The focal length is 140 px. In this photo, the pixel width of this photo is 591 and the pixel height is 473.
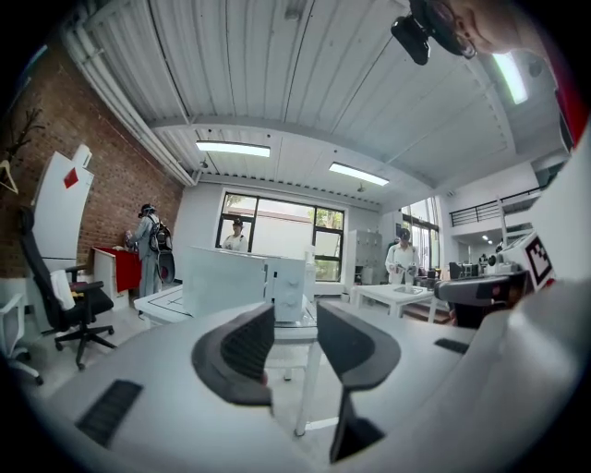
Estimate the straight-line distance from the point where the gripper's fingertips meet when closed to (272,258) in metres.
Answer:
0.414

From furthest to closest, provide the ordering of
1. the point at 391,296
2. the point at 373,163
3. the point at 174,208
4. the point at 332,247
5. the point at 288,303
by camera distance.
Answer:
the point at 332,247 → the point at 174,208 → the point at 373,163 → the point at 391,296 → the point at 288,303

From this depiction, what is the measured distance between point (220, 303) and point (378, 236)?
4122 millimetres

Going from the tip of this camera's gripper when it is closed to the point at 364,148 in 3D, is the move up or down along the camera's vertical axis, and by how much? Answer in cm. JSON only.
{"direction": "up", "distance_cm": 149.2}

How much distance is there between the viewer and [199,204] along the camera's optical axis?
9.815ft

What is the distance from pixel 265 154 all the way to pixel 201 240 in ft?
8.082

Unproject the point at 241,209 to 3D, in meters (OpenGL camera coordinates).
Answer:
(-1.437, 0.728, -3.454)

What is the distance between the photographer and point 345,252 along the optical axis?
3781 millimetres

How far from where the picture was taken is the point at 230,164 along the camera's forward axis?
8.837 feet

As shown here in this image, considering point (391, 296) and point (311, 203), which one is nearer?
point (391, 296)

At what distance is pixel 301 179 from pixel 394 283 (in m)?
2.882

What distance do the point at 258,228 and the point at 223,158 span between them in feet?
6.017

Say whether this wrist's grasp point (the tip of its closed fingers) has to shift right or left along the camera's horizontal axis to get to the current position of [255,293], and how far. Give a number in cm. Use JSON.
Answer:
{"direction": "left", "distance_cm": 12.2}

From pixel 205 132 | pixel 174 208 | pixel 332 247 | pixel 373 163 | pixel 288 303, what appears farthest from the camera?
pixel 332 247

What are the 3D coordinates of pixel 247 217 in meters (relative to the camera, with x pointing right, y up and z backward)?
(-1.259, 0.507, -3.473)

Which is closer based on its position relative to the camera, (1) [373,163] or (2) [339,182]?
(1) [373,163]

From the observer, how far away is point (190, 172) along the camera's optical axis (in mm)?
2764

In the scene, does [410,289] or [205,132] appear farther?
[205,132]

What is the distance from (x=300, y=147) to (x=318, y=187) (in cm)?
145.4

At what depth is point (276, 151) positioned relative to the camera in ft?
7.627

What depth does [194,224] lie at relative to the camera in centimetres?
292.7

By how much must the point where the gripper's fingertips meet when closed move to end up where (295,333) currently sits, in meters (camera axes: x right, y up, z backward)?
(-0.014, -0.281, -0.316)

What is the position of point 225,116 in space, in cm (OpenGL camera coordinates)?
(-100.1, 170.3, -148.1)

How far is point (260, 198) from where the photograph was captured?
3.605 metres

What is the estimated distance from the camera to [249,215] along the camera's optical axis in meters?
3.494

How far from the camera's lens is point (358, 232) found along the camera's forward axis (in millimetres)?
3494

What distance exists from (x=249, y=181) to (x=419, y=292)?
3788 mm
